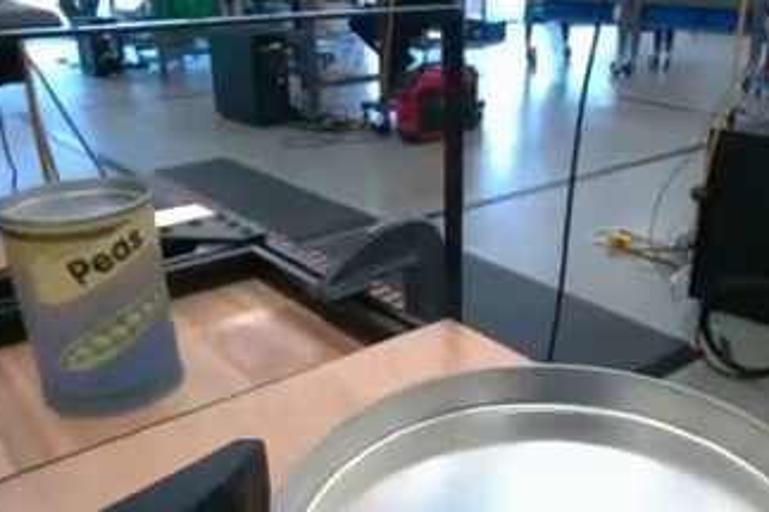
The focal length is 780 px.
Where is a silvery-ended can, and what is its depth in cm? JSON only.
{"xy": [74, 225], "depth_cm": 33.3}
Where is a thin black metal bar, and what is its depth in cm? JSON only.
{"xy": [455, 115], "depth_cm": 32.8}
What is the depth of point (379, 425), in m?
0.11
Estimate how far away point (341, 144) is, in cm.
424.9
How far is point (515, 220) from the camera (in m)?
3.18
